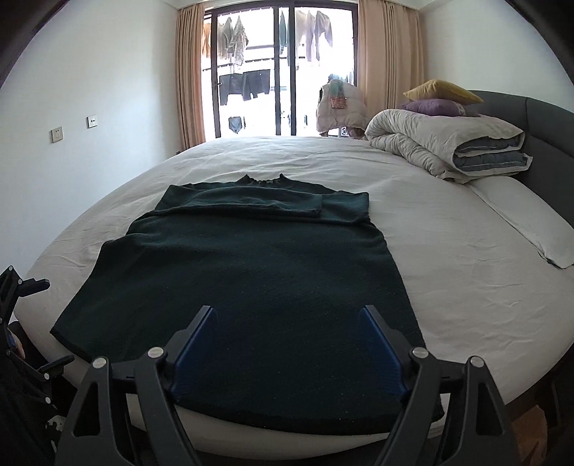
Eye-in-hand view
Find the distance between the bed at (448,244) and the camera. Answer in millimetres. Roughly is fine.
375 mm
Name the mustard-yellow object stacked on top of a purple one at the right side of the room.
a pillow or cushion
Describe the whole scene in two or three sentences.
A dark garment is spread out on a large bed with a pale sheet, with its upper part folded over. Folded bedding and cushions sit near the dark headboard on the right, and clothes hang outside beyond a glass door with beige curtains. Black gripper parts are visible along the bottom and left edges.
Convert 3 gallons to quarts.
12 quarts
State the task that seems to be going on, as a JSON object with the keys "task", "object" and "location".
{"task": "folding a garment", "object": "dark long-sleeved top", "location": "bed"}
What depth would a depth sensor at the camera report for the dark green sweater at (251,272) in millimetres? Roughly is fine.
298 mm
